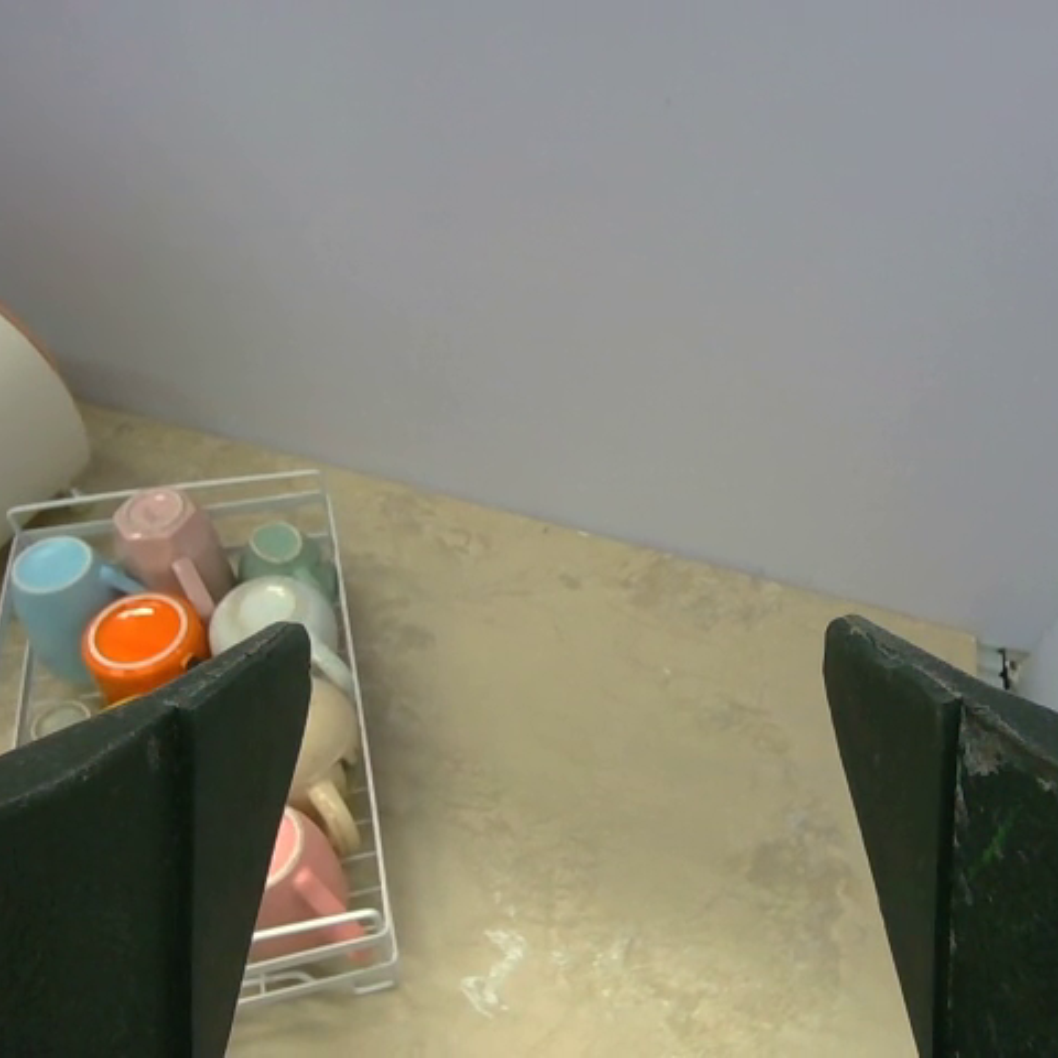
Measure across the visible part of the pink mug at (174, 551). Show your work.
Real size ≈ 7.0 cm
Opposite edges: (144, 582), (208, 518)
Size in pixels = √((208 - 144)² + (582 - 518)²) = 91 px
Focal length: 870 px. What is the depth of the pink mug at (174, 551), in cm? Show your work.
Distance = focal length · real size / size in pixels = 870 · 7.0 / 91 = 66.9 cm
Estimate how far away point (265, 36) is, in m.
0.658
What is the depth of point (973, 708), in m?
0.099
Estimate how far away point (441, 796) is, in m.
0.710
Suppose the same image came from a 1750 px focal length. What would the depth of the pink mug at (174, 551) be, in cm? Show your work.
Distance = focal length · real size / size in pixels = 1750 · 7.0 / 91 = 134.6 cm
